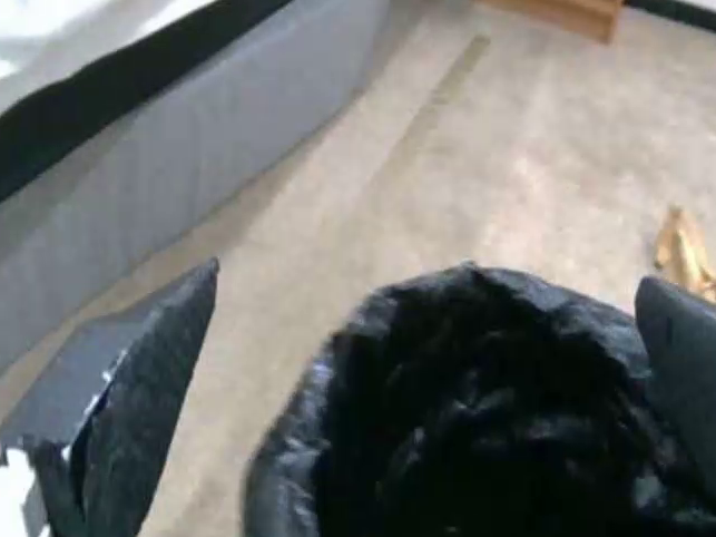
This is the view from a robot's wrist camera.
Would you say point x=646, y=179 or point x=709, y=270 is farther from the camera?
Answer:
Point x=646, y=179
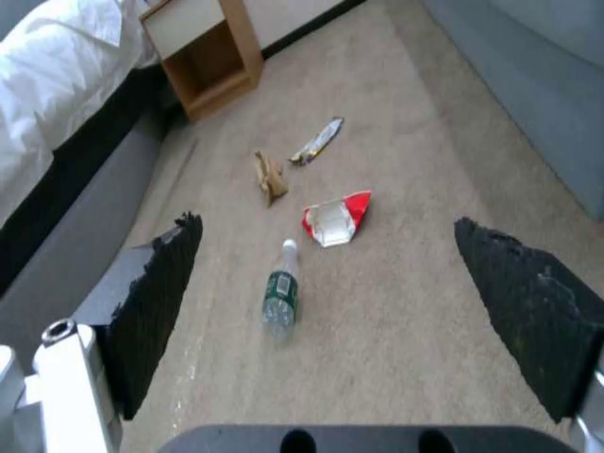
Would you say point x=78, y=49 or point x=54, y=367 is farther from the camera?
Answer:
Point x=78, y=49
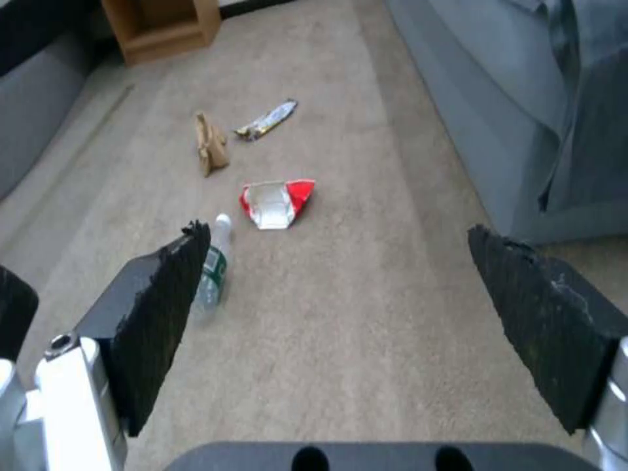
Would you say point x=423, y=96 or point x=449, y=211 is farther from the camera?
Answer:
Point x=423, y=96
